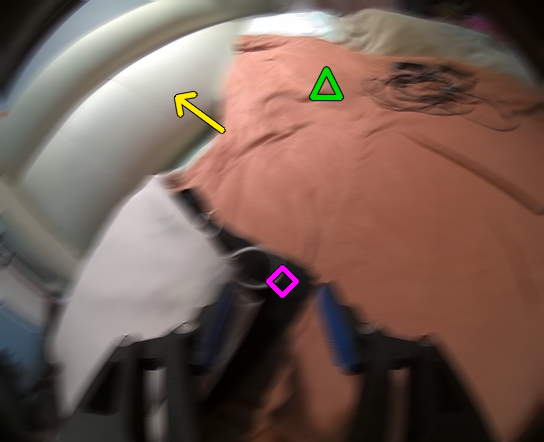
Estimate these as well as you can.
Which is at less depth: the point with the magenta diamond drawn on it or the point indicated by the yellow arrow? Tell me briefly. It's the point with the magenta diamond drawn on it.
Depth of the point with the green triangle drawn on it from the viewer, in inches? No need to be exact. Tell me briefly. About 15 inches.
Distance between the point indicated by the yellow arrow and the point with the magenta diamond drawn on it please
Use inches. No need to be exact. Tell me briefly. Around 25 inches, point to point.
